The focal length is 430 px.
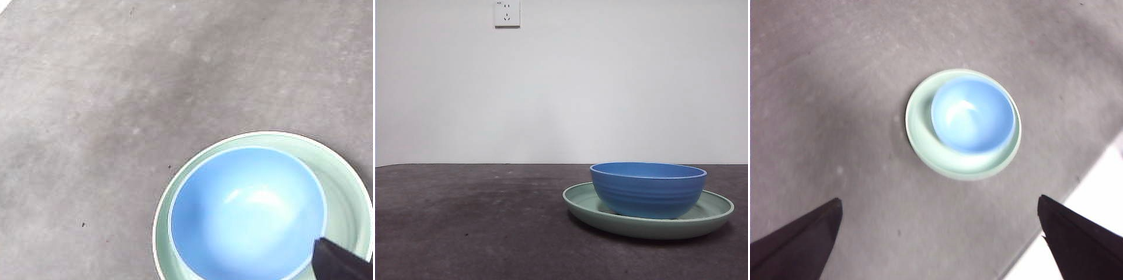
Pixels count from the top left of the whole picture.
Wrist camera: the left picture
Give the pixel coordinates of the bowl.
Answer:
(246,217)

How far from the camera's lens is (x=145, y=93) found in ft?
1.913

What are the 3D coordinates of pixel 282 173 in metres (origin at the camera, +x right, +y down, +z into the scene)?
(0.090, 0.031, 0.417)

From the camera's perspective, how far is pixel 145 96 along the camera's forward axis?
0.578 metres

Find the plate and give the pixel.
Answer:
(342,187)

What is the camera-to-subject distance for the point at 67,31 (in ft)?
2.405

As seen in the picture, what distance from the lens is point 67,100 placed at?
24.89 inches

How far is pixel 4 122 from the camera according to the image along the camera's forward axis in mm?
657

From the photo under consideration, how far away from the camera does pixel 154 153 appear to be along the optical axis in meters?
0.518

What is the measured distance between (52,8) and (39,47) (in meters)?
0.103

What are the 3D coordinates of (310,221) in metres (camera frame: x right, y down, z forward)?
(0.109, 0.072, 0.393)

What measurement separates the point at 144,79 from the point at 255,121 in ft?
0.596

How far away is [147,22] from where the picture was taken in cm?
66.8

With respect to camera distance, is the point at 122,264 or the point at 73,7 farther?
the point at 73,7

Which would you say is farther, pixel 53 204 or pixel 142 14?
pixel 142 14

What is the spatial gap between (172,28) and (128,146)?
0.204m

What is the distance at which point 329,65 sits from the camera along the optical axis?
50.2 centimetres

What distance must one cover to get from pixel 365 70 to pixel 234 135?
153 mm

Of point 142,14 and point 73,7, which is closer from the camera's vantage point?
point 142,14
